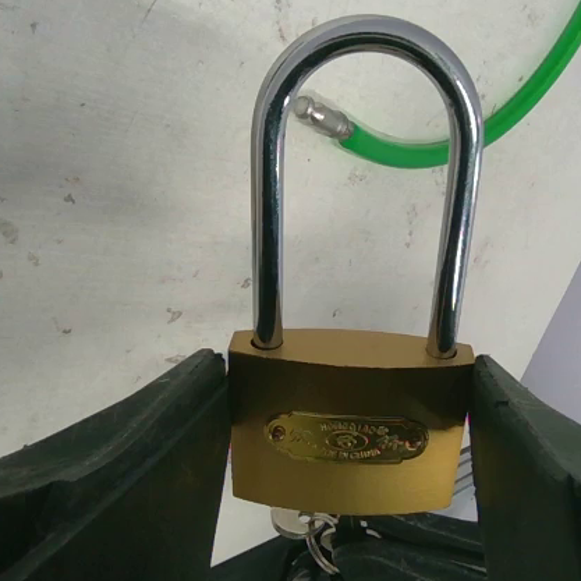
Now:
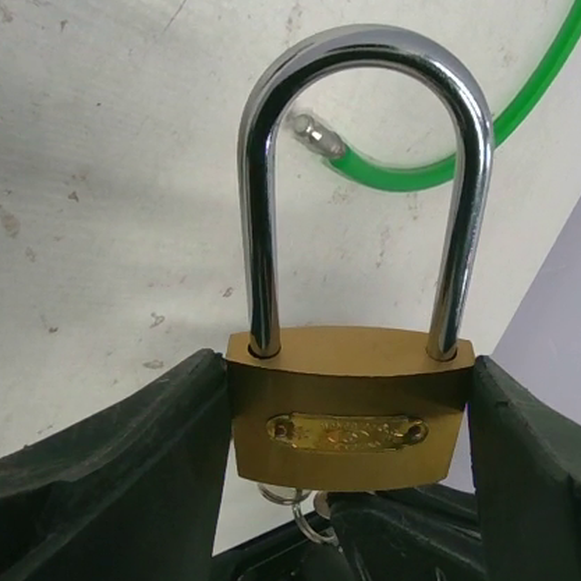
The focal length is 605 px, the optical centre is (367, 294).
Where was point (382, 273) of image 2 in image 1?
[413, 253]
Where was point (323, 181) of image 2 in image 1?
[336, 163]
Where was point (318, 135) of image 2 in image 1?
[320, 116]
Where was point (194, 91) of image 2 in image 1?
[182, 82]
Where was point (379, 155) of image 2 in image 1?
[395, 131]
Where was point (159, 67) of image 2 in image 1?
[142, 61]
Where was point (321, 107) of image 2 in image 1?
[324, 87]
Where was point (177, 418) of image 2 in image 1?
on the gripper
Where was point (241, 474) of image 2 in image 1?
moved
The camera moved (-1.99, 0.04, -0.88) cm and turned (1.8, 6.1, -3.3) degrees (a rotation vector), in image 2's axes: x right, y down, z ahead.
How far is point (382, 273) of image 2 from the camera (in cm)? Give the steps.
In image 1: (413, 253)
Lens distortion: small
Without the rotation = (413, 253) rotated by (-1.8, -6.1, 3.3) degrees = (350, 273)
Shift in x = 350 - 382 = -32 px
Pixels from centre = 350 - 367 = -17 px
Depth = (focal length · move right - pixels from centre · move ahead) / shift = (605 · (-1.99) - (-17) · (-0.88)) / (-32) = (-1203.95 - 14.96) / (-32) = -1218.91 / (-32) = 38.1 cm
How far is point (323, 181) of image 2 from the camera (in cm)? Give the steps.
In image 1: (336, 163)
Lens distortion: small
Without the rotation = (336, 163) rotated by (-1.8, -6.1, 3.3) degrees = (278, 178)
Shift in x = 278 - 323 = -45 px
Pixels from centre = 278 - 367 = -89 px
Depth = (focal length · move right - pixels from centre · move ahead) / shift = (605 · (-1.99) - (-89) · (-0.88)) / (-45) = (-1203.95 - 78.32) / (-45) = -1282.27 / (-45) = 28.5 cm
